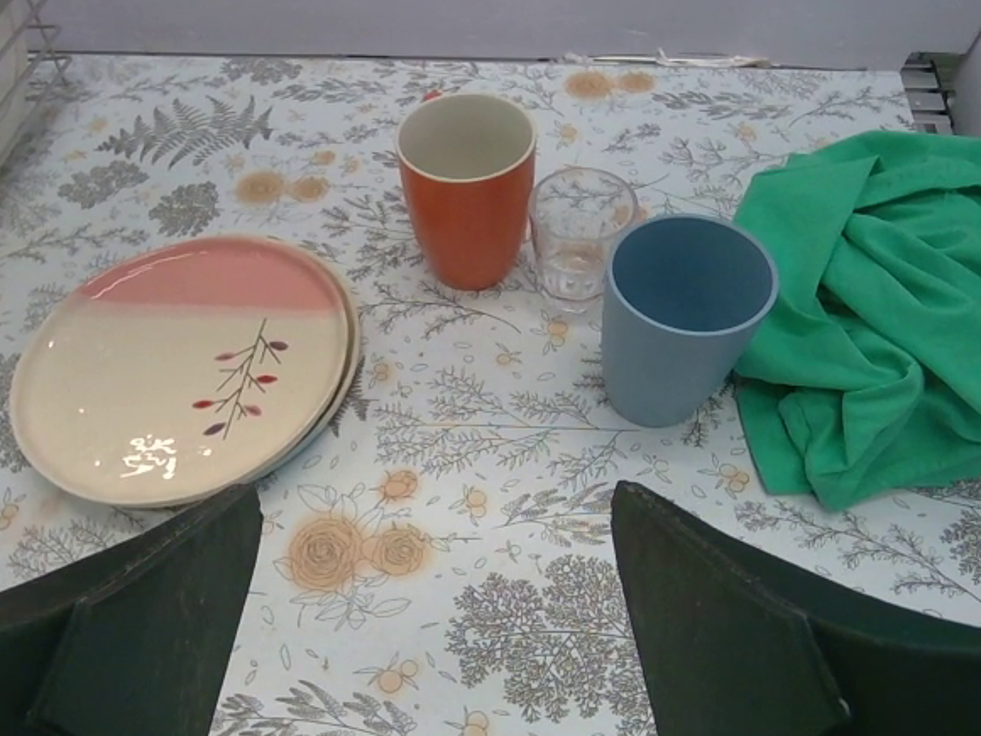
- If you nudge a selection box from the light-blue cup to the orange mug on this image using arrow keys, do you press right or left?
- left
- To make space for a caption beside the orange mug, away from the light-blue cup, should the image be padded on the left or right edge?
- left
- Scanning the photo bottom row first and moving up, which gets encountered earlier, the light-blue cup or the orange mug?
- the light-blue cup
